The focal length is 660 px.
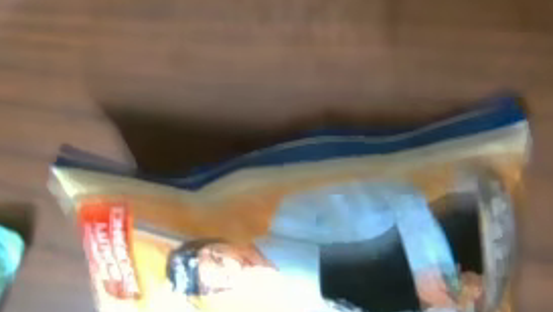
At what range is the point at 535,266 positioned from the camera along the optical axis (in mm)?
202

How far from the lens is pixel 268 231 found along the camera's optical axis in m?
0.173

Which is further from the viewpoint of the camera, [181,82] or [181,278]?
[181,82]

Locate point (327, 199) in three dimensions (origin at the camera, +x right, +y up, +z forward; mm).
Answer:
(13, -12, 180)

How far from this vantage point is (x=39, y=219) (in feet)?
0.707

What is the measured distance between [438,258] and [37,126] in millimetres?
131

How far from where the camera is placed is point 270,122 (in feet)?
0.668

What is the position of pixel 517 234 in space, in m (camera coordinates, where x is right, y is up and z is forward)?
(0.070, -0.023, 0.201)

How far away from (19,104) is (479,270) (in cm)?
15.0

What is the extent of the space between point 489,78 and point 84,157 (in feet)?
0.410

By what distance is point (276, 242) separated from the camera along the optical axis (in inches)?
6.77

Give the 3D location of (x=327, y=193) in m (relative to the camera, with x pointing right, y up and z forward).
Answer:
(0.013, -0.010, 0.181)

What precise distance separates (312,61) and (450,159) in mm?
49

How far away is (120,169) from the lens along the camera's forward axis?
201mm

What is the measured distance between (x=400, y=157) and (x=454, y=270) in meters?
0.034

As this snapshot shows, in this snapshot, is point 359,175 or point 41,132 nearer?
point 359,175

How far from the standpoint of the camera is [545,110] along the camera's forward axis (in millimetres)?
196

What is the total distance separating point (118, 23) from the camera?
0.204 m

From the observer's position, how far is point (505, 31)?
194 millimetres

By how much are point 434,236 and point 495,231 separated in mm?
20
